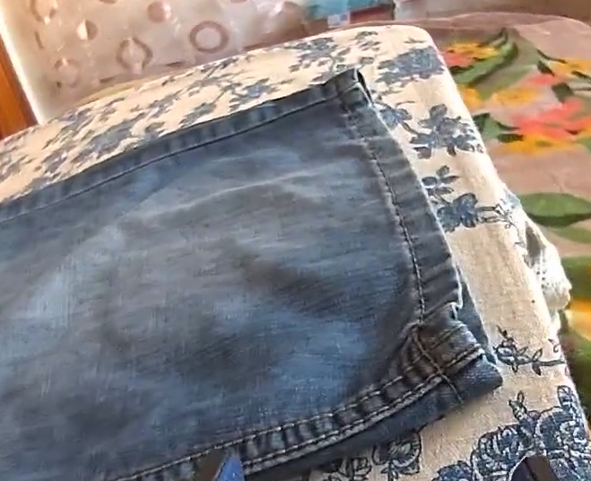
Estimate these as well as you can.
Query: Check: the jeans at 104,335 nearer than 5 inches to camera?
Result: no
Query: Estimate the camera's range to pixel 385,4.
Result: 71.9 inches
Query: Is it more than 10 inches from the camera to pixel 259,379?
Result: no
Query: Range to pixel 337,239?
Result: 8.3 inches
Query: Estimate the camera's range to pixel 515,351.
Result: 5.9 inches
